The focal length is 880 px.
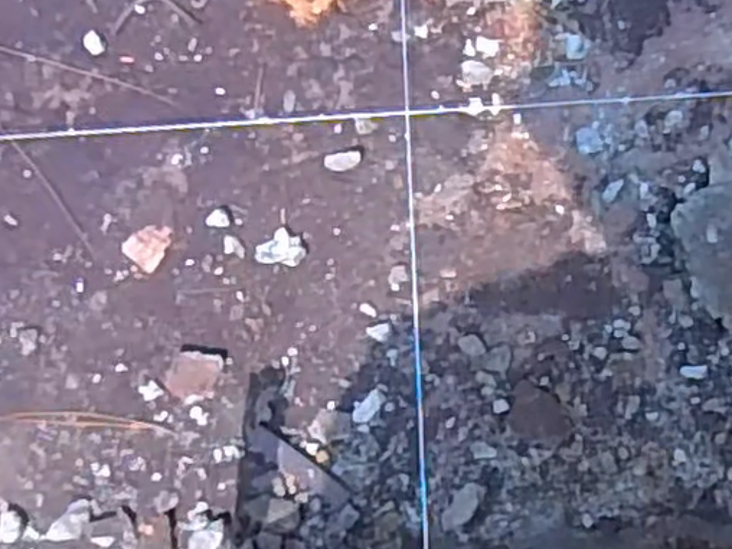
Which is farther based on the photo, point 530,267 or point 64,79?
point 64,79

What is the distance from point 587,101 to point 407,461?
0.769 feet

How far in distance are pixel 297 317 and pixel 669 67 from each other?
10.44 inches

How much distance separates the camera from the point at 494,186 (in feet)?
1.674

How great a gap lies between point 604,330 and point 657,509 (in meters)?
0.104

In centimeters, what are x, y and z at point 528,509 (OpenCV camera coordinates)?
(9.1, 13.1, 49.2)

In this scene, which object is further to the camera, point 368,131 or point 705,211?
point 368,131

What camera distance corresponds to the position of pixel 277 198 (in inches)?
20.99

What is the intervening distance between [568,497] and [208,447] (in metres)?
0.204

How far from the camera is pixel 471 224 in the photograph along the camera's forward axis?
20.09 inches

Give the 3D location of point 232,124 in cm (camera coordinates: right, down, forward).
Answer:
(-7.7, -8.9, 54.3)

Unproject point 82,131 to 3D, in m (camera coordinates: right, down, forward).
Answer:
(-0.165, -0.086, 0.562)

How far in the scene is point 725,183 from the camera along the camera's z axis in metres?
0.480

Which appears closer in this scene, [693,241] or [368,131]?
[693,241]

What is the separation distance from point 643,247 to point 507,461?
0.145 m

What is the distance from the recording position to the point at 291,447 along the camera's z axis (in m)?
0.516

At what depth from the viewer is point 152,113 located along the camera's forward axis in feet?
1.821

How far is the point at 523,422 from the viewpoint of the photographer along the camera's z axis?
49.0 cm

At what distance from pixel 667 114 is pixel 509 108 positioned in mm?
95

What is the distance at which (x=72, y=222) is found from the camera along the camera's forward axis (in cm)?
55.4

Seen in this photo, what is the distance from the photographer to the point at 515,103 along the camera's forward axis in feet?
1.698
